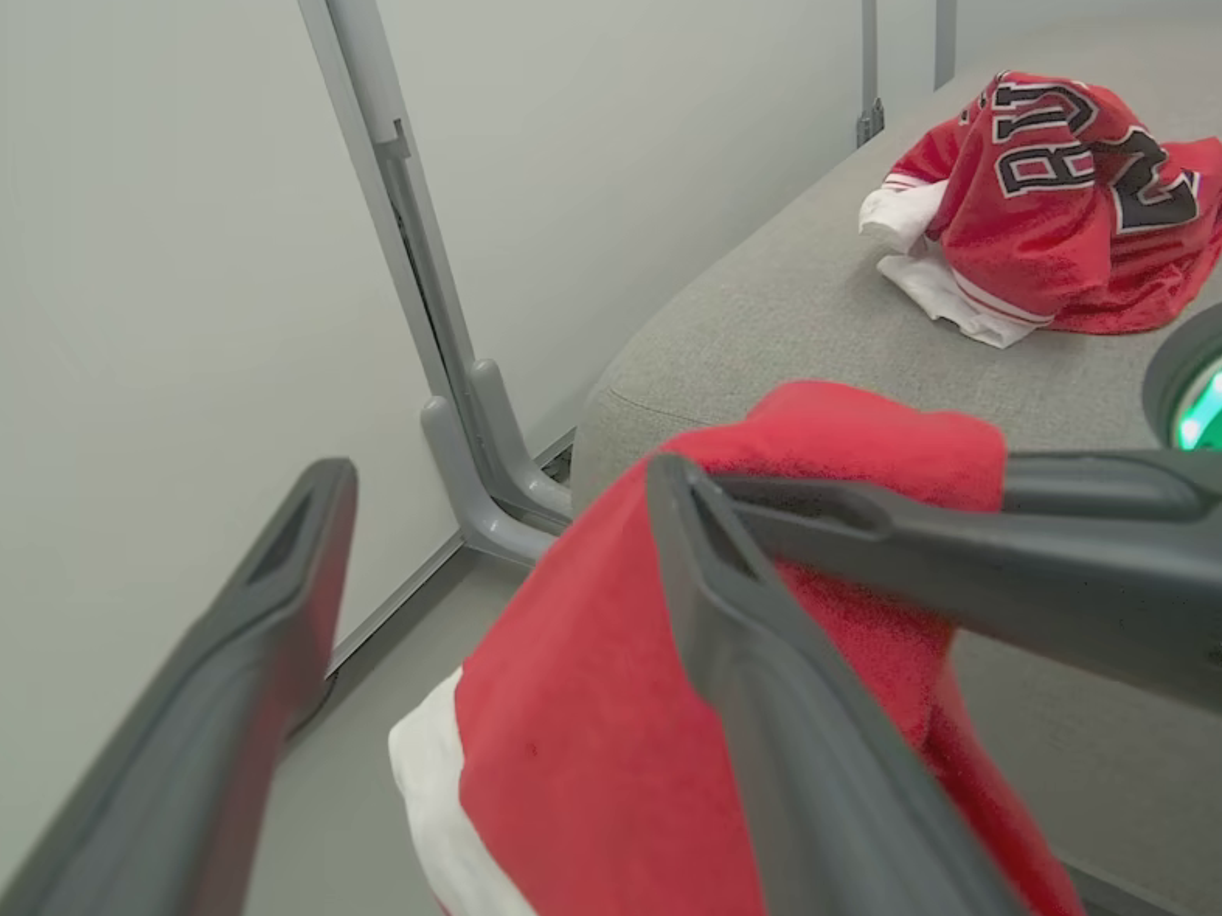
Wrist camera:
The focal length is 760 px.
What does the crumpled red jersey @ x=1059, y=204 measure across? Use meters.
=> Looks like 0.179 meters.
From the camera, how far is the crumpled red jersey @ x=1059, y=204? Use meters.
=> Around 0.370 meters.
